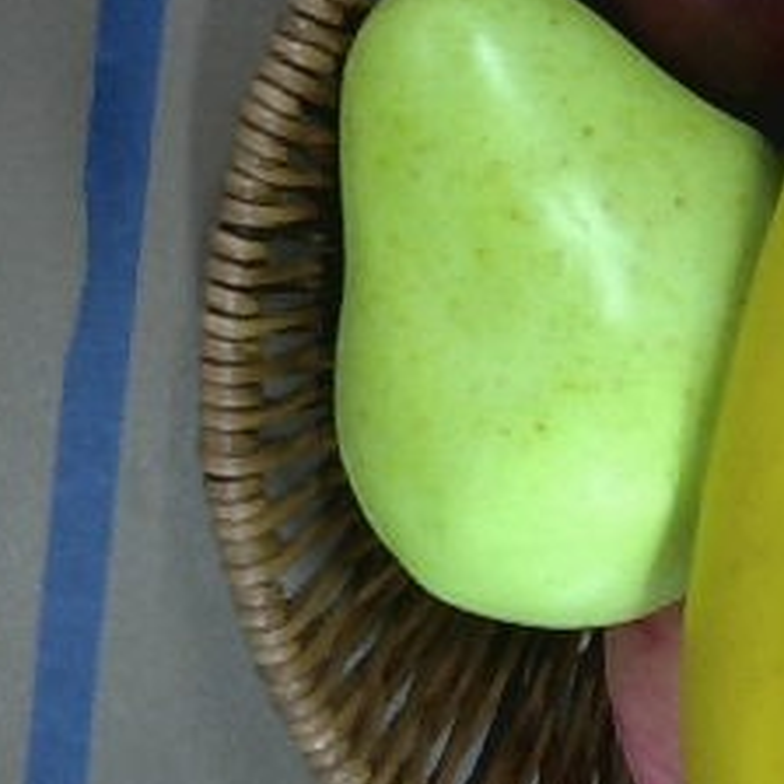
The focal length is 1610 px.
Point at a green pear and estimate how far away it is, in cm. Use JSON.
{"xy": [551, 208], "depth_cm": 19.9}
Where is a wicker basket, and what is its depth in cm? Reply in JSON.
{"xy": [449, 726], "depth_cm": 25.2}
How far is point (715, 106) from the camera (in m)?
0.216
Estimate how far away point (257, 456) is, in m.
0.224
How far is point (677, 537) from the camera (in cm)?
20.1
